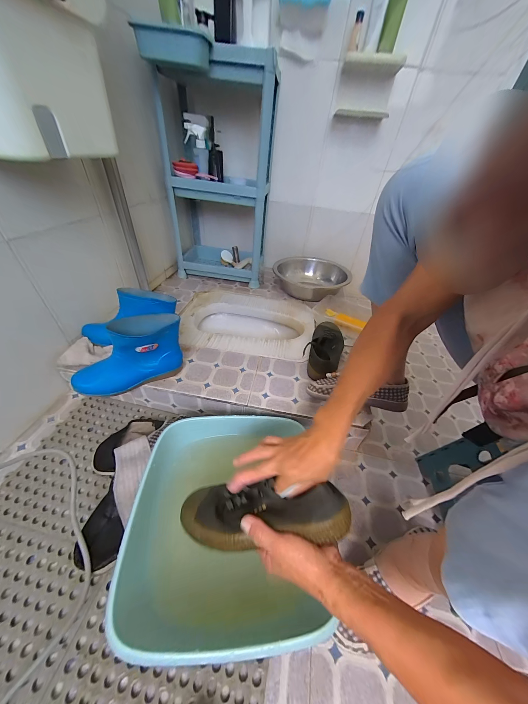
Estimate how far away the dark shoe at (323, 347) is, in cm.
68.3
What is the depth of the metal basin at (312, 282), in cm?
101.2
